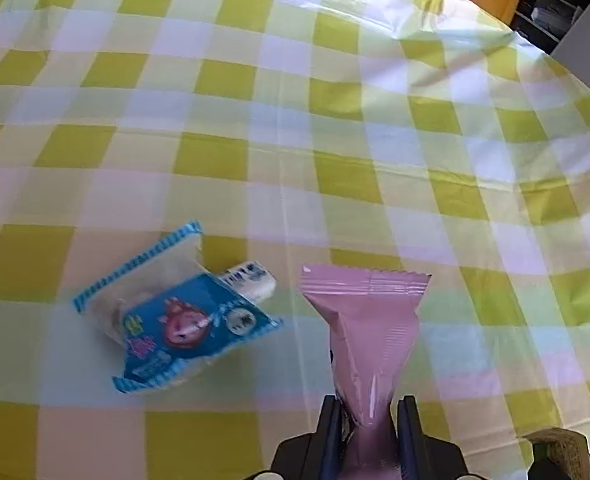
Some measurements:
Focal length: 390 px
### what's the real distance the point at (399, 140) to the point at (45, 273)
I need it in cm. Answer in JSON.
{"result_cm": 32.7}

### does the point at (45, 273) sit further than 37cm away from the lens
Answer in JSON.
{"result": false}

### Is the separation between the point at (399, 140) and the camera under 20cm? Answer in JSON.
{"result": false}

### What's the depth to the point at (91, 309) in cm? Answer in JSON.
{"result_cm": 17.7}

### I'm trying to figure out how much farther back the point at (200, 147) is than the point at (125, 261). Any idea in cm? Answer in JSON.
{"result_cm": 8.5}

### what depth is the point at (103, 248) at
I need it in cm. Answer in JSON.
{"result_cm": 22.0}

